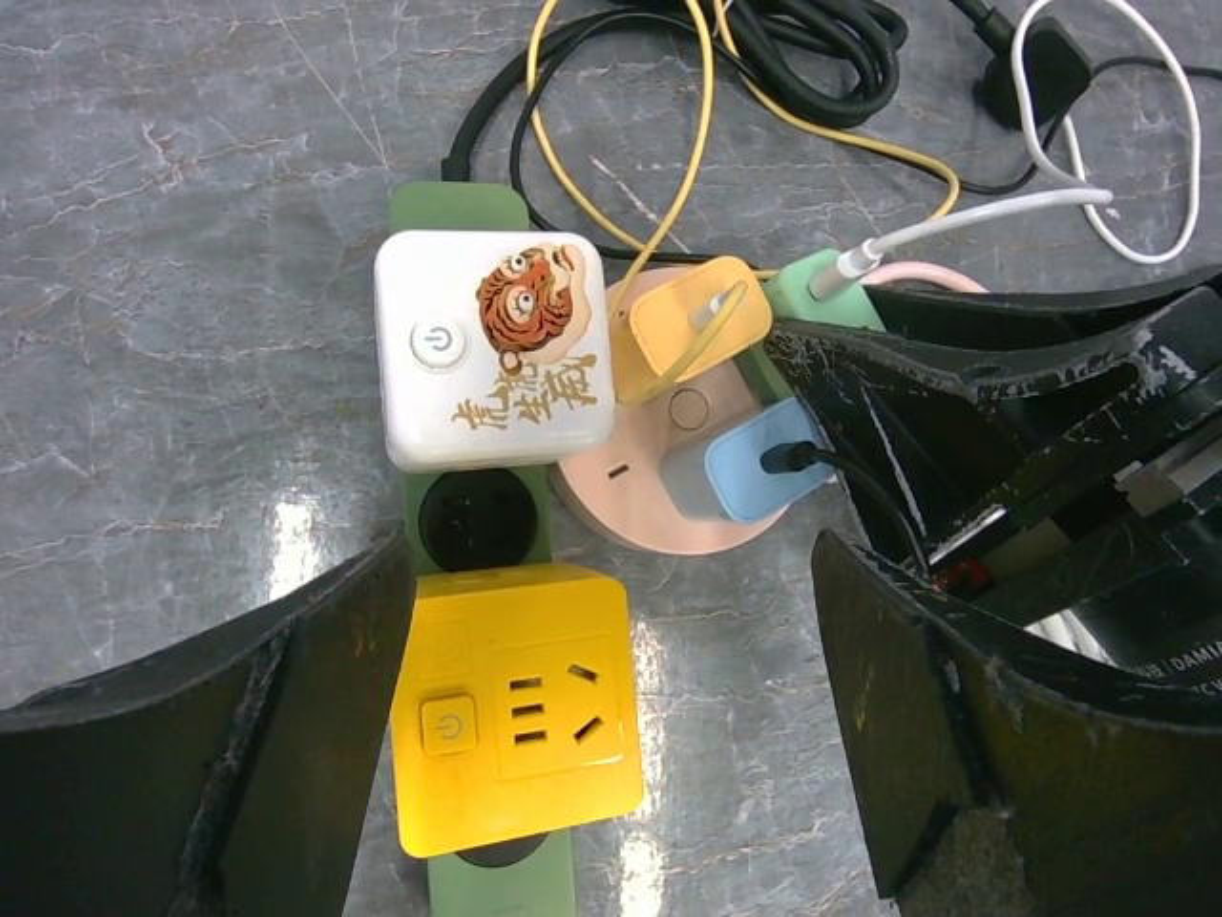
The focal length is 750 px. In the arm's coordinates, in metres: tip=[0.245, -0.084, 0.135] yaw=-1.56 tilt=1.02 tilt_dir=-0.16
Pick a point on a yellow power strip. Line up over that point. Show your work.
Yellow power strip: pixel (516, 740)
Where the gripper would land: (538, 553)
Gap right in the image ~ -0.013 m
Gap up in the image ~ -0.044 m
Image right, in the arm's axes = (cos(yaw), sin(yaw)) = (cos(-1.56), sin(-1.56)) = (0.011, -1.000)
Image up, in the arm's axes = (-sin(yaw), cos(yaw)) = (1.000, 0.011)
Move = gap right * image right + gap up * image up = -0.013 * (0.011, -1.000) + (-0.044) * (1.000, 0.011) = (-0.044, 0.013) m
Target = tip + move = (0.245, -0.084) + (-0.044, 0.013) = (0.201, -0.071) m
Distance to move = sqrt((-0.044)**2 + 0.013**2) = 0.046 m
Already lined up (within 0.02 m)? 0.046 >= 0.02, so no
